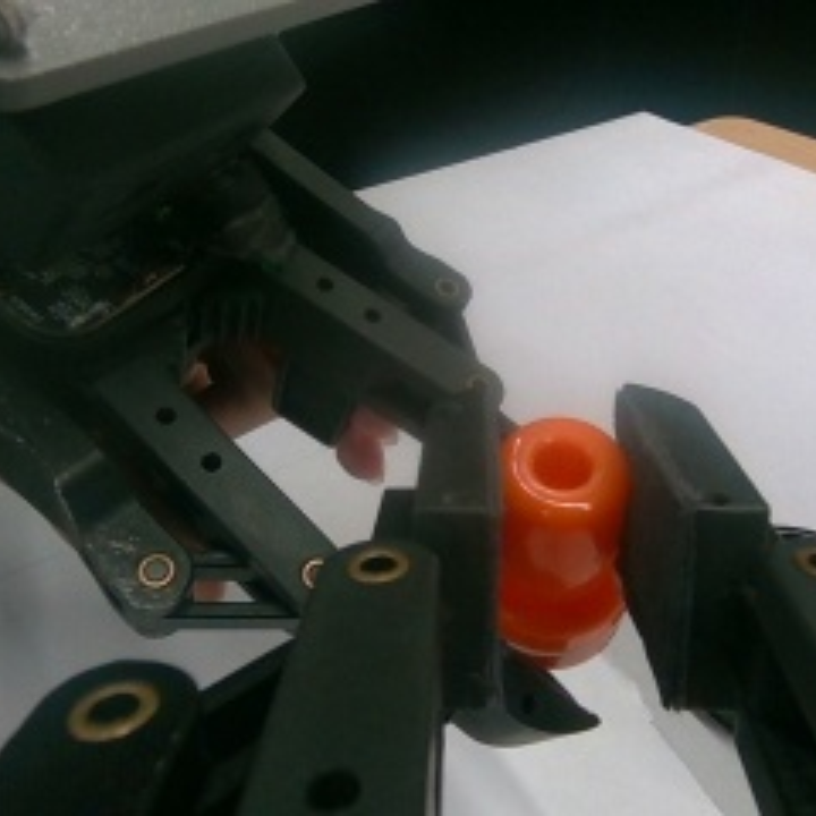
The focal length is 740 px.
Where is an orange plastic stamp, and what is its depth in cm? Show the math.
Position in the image: (566, 467)
Edge pixels: (561, 665), (567, 420)
Apparent span = √((567 − 561)² + (665 − 420)²) = 245 px
True span ≈ 3.3 cm
Distance = focal length × true span ÷ apparent span = 740 × 3.3 ÷ 245 = 10.0 cm
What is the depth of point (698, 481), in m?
0.077
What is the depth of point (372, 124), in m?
0.704
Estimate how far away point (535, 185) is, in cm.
48.3
